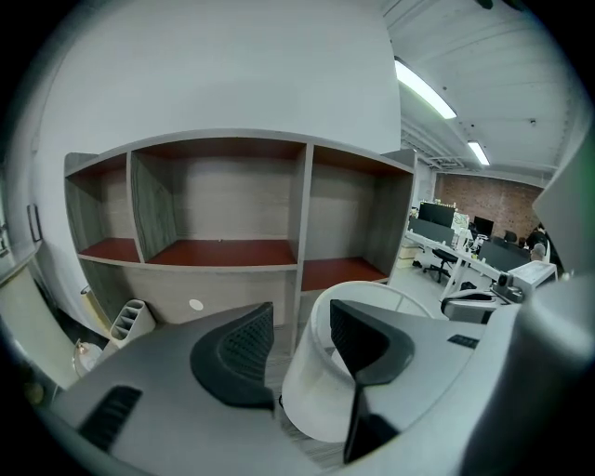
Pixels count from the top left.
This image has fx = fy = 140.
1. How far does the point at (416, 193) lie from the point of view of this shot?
3914 millimetres
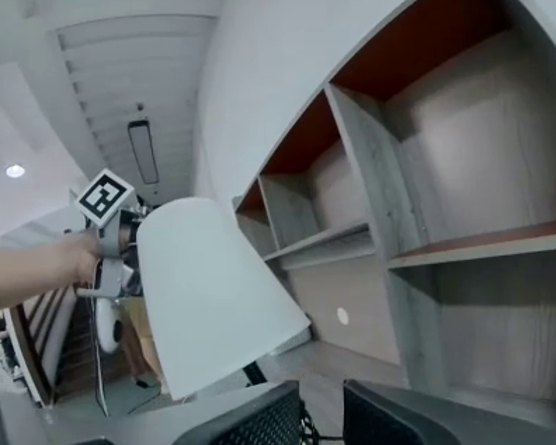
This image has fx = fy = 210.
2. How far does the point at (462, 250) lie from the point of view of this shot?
151 millimetres
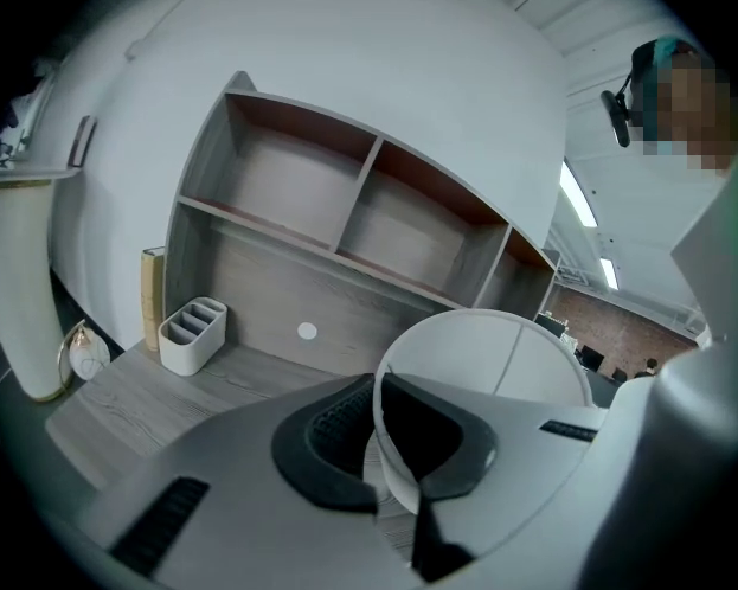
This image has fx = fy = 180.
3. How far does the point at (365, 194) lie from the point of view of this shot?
371 millimetres
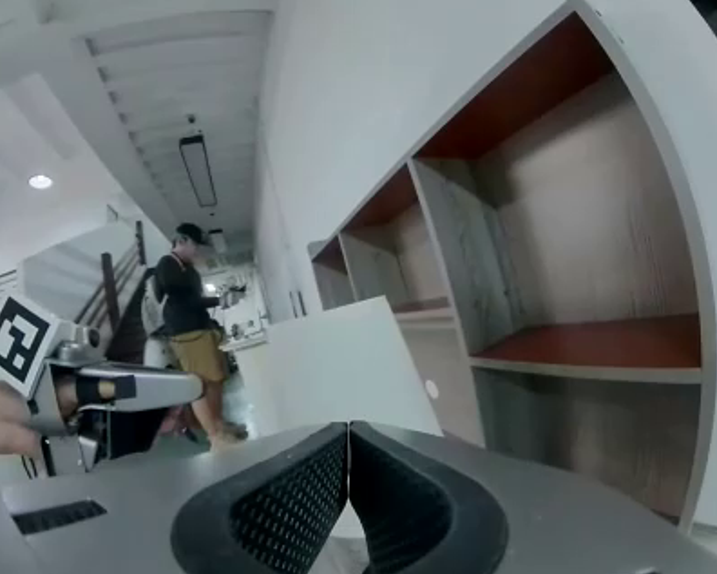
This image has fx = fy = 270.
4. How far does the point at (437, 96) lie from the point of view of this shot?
427 millimetres
